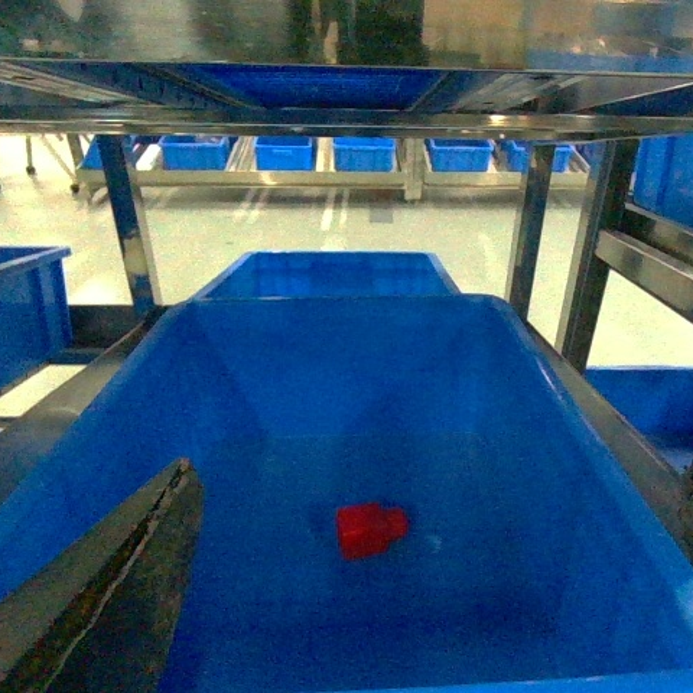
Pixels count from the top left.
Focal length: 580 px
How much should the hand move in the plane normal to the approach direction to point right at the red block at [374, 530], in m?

You'd move 0.023 m left and 0.297 m down.

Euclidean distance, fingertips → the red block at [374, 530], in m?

0.404 m from the fingertips.

